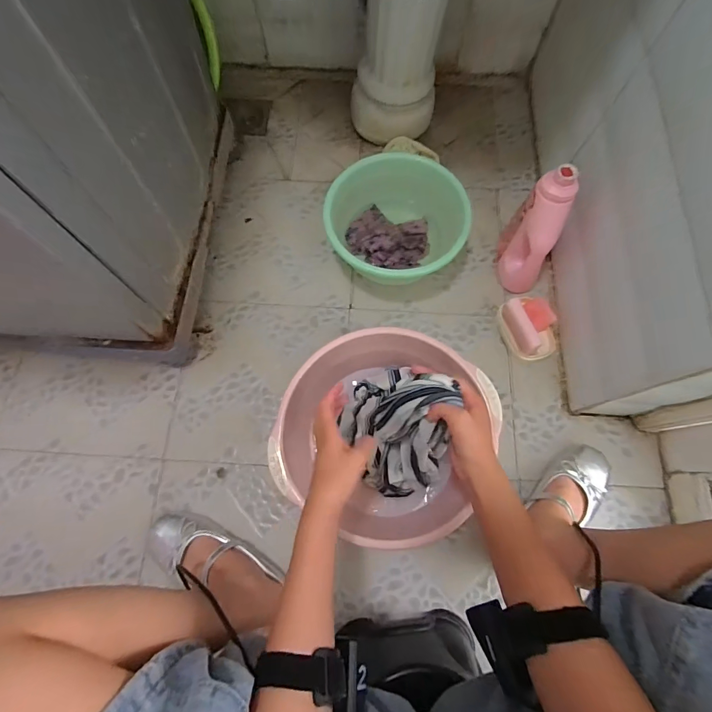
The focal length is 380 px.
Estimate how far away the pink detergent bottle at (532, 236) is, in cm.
68.2
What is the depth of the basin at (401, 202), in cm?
73.3
